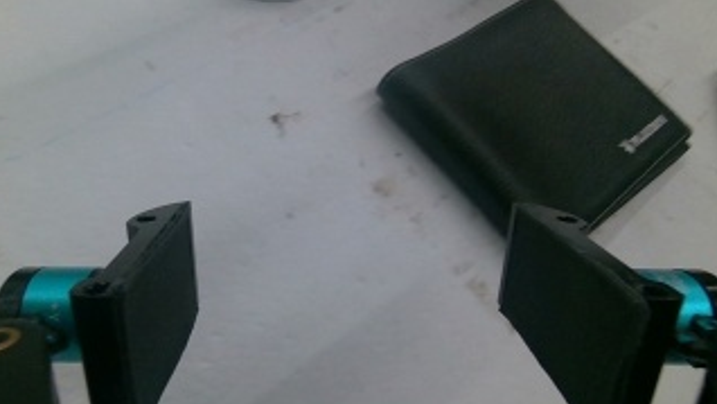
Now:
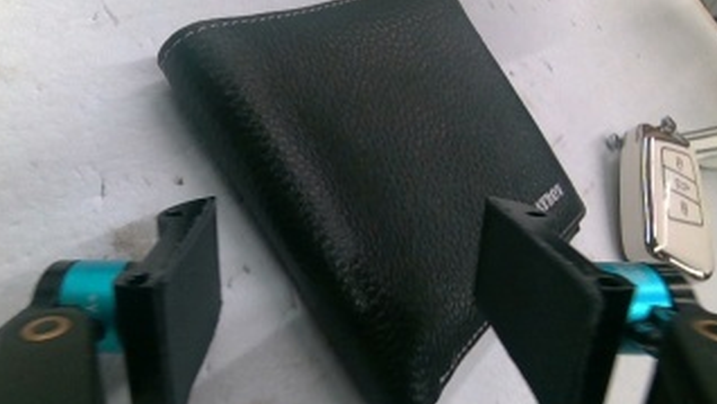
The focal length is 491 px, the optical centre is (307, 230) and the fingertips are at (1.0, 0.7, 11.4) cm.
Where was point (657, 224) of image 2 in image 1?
out of view
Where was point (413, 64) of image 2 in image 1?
[529, 56]
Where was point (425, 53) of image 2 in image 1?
[537, 47]
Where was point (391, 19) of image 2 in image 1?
[510, 30]
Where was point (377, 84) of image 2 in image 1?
[506, 75]
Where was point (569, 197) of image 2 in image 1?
[673, 123]
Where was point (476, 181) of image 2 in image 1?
[588, 123]
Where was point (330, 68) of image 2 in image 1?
[475, 73]
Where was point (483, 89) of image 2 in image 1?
[586, 61]
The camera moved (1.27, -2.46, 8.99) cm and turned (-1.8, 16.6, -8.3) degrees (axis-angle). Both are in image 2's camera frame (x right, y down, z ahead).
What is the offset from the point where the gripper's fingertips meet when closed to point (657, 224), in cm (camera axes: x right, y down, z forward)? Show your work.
Match in image 1: out of view, so can't triangulate
Depth ≈ 18.3 cm
Right of the camera ≈ 13.2 cm
Down from the camera ≈ -0.2 cm
Offset = (right, down, depth) − fingertips = (13.2, -0.2, 18.3) − (1.0, 0.7, 11.4) = (12.2, -0.9, 6.9) cm
Between the fingers? no
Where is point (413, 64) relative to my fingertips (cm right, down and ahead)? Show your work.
Match in image 1: (529, 56)
Lens distortion: small, but the shift is too small to rely on once the turn is undone
Depth ≈ 14.3 cm
Right of the camera = (x − centre x) × depth / focal length = (413 − 307) × 14.3 / 491 = 3.1 cm
Down from the camera = (y − centre y) × depth / focal length = (64 − 230) × 14.3 / 491 = -4.8 cm
Offset = (right, down, depth) − fingertips = (3.1, -4.8, 14.3) − (1.0, 0.7, 11.4) = (2.1, -5.5, 2.9) cm
Between the fingers? no
